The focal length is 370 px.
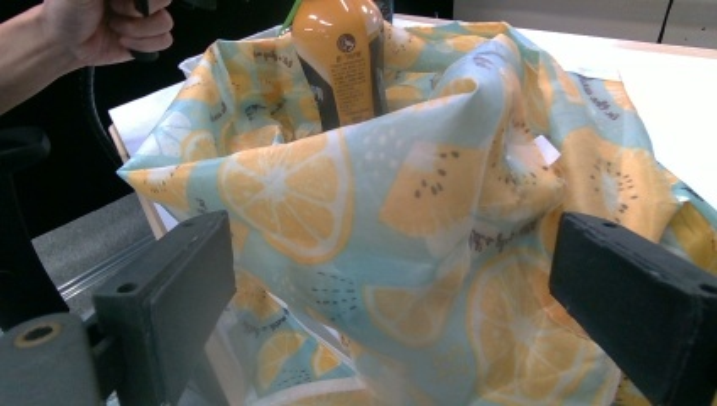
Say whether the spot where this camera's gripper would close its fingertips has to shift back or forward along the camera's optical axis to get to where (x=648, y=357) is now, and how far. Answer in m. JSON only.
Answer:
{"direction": "back", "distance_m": 0.045}

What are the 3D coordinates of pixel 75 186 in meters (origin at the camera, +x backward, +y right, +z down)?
(-1.318, -1.021, -0.061)

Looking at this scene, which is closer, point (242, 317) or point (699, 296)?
point (699, 296)

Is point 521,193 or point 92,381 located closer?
point 92,381

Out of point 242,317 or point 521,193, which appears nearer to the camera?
point 521,193

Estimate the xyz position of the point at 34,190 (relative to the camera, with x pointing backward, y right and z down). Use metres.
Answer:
(-1.250, -1.106, -0.046)

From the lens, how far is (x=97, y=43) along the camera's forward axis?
1.061 feet

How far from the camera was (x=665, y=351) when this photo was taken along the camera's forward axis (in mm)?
63

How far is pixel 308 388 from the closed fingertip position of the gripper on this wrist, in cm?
11.0

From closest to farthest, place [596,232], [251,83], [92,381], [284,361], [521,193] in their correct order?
[92,381]
[596,232]
[521,193]
[284,361]
[251,83]

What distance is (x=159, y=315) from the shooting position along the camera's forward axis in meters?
0.060

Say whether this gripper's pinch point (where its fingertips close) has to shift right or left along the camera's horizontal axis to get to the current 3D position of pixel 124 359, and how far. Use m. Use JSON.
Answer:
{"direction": "left", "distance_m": 0.046}

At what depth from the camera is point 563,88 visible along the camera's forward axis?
0.133 metres

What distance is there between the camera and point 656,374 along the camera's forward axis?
0.065m

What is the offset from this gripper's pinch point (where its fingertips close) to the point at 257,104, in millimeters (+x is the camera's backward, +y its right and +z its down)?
(-160, -83, -82)

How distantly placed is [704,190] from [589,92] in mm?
166

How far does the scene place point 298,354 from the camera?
193 millimetres

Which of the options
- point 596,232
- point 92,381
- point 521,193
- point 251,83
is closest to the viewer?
point 92,381

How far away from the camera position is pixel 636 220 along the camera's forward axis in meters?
0.111

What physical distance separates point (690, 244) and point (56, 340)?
0.567ft

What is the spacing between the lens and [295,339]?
19.9 centimetres

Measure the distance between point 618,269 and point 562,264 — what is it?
0.019m

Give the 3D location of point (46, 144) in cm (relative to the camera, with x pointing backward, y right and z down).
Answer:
(-39.7, -33.9, -6.4)

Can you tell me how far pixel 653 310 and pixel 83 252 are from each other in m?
1.747

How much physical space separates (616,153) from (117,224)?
175.4 cm

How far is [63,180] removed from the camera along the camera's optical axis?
1.286m
